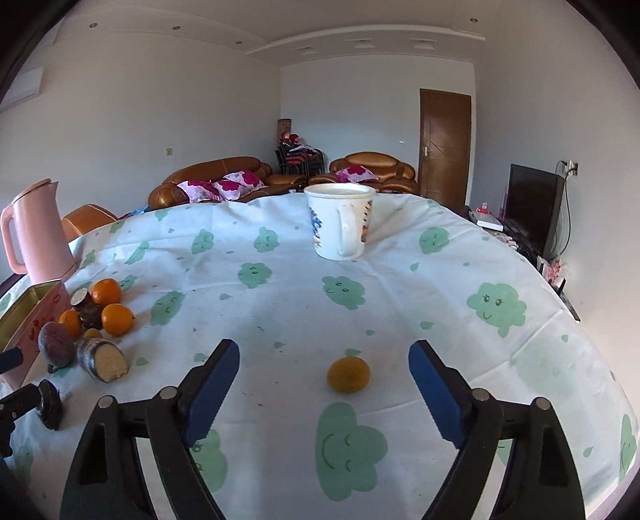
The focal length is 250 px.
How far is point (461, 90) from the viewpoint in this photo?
2678mm

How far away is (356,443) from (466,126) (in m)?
4.467

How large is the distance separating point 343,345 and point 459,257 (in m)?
0.174

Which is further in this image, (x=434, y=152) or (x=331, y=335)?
(x=434, y=152)

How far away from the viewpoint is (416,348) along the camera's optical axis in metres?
0.102

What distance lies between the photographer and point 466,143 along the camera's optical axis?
311.4 cm

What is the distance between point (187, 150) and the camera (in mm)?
2500

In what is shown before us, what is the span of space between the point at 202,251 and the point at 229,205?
118 millimetres

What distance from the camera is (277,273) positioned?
0.309 metres

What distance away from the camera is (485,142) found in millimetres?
2583

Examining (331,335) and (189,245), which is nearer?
(331,335)

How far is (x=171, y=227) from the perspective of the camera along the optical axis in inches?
16.36

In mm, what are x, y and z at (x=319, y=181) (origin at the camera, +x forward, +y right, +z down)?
(3304, -50, -1326)

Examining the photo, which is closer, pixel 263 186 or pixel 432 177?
pixel 263 186

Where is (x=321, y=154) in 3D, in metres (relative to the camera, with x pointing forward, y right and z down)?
(3.922, -0.034, -2.108)

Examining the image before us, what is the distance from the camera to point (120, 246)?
0.385m

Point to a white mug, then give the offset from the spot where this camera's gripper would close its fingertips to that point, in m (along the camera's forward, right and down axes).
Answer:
[340,224], offset (0.181, 0.022, -0.102)

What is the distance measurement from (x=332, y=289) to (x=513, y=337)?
0.196 m
